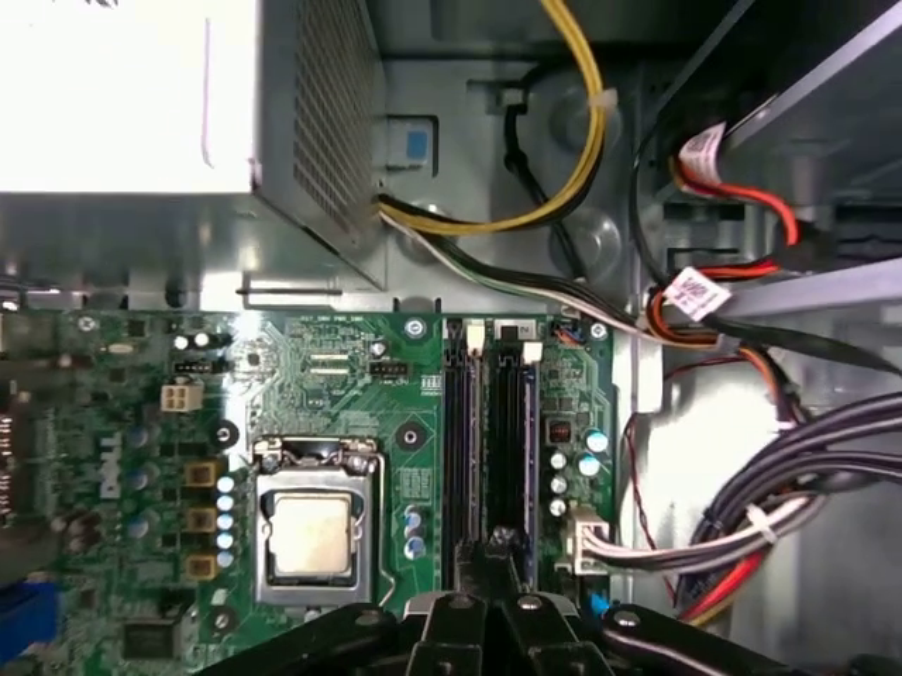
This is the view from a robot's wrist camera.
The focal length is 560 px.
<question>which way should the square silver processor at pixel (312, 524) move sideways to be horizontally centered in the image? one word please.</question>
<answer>right</answer>
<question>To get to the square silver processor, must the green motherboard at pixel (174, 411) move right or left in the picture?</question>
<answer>right</answer>
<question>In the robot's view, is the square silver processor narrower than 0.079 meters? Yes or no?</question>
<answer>Yes</answer>
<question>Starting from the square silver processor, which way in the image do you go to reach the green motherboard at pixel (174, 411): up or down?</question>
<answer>up</answer>
